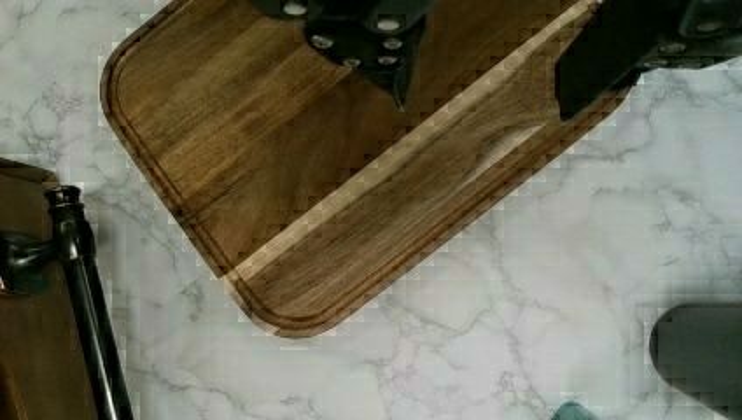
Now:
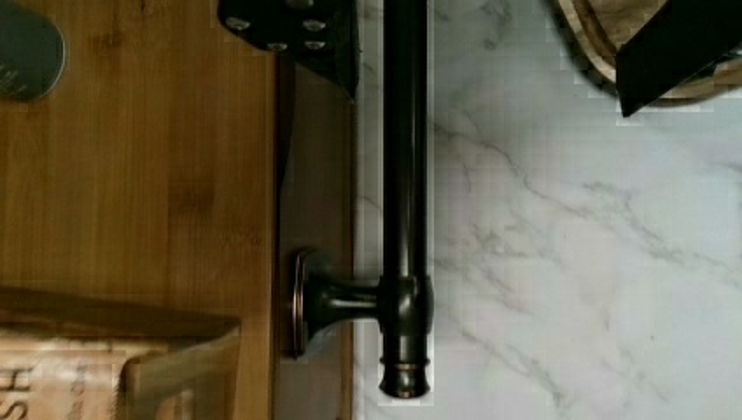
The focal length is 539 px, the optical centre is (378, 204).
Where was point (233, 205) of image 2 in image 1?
out of view
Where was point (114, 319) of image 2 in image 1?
out of view
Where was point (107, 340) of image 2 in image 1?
out of view
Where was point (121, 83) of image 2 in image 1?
out of view
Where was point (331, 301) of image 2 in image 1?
out of view
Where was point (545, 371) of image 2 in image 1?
out of view
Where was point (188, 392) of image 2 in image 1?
out of view
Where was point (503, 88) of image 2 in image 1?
[211, 345]
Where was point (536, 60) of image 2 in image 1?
[228, 320]
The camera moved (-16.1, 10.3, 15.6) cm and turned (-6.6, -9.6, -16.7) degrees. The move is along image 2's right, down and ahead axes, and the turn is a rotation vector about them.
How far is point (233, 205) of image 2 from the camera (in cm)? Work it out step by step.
In image 1: out of view, so can't triangulate
Depth ~ 23.0 cm
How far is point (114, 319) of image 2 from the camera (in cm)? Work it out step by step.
In image 1: out of view, so can't triangulate
Depth ~ 20.3 cm
